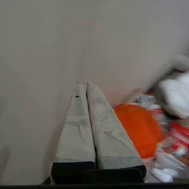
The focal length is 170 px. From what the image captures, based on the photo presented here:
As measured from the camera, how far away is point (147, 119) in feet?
1.99

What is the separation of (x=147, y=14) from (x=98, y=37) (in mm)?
189

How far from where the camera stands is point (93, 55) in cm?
39.7

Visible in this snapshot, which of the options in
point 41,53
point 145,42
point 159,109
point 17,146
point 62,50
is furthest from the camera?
point 159,109

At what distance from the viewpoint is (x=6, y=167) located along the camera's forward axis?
1.309ft

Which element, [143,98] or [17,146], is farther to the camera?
[143,98]

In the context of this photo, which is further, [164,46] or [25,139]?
[164,46]

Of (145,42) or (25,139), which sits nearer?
(25,139)

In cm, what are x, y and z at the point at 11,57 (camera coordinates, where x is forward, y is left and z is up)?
(23.9, 12.1, 5.5)

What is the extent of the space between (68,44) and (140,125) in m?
0.37

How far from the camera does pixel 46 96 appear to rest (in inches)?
13.97

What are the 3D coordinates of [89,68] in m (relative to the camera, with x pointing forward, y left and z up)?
(0.416, 0.013, 0.062)

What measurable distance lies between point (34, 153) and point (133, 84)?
48.5cm

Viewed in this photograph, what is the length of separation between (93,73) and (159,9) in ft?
0.88

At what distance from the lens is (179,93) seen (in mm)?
924

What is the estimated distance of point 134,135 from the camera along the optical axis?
54.4 centimetres

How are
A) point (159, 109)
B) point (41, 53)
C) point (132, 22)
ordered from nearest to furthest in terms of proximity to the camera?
point (41, 53), point (132, 22), point (159, 109)

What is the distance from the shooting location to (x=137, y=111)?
2.007ft

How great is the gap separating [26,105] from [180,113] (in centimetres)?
77.9

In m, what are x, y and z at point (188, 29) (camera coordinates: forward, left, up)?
(0.871, -0.434, 0.304)

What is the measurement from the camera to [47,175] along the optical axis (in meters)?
0.64

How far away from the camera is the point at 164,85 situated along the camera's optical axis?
3.012 feet

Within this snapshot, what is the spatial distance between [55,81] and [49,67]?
45 mm
